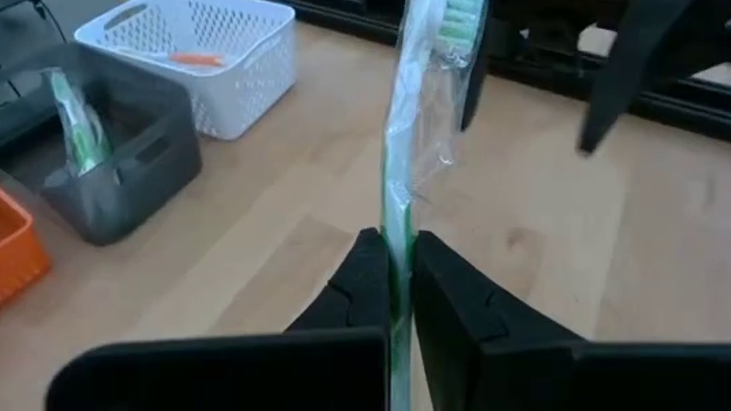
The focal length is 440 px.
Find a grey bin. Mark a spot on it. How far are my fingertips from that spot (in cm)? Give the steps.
Where the fingertips would meet: at (400, 247), depth ≈ 11.0 cm
Grey bin: at (3, 126), depth ≈ 42.2 cm
Forward = object depth - fingertip depth = 42.2 - 11.0 = 31.2 cm
Right of the fingertips ≈ -35.4 cm
Down from the fingertips ≈ -6.1 cm
Straight-line distance = √(forward² + right² + down²) = √(31.2² + (-35.4)² + (-6.1)²) = 47.6 cm
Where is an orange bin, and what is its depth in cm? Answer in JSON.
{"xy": [8, 262], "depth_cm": 31.3}
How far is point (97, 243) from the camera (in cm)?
36.0
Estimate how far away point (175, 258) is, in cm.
35.4
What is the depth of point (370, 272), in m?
0.081
